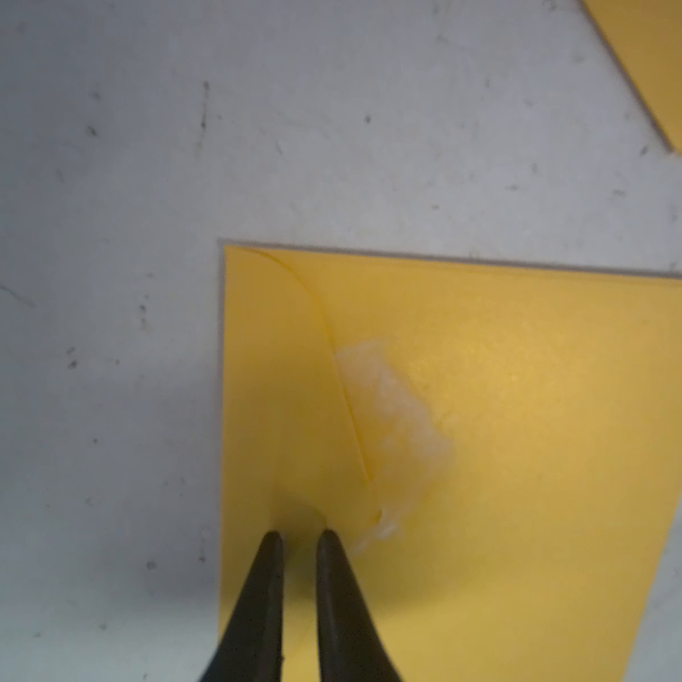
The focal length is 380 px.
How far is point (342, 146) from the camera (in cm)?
7.7
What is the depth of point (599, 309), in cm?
8.3
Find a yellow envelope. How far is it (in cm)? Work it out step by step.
Location: (506, 443)
Endpoints: (221, 460), (680, 495)
Size in pixels = √((680 − 221)² + (495 − 460)²) = 460 px
Physical size ≈ 11.0 cm
Distance from the camera = focal length × physical size / size in pixels = 380 × 11.0 / 460 = 9.1 cm
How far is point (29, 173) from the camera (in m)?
0.08
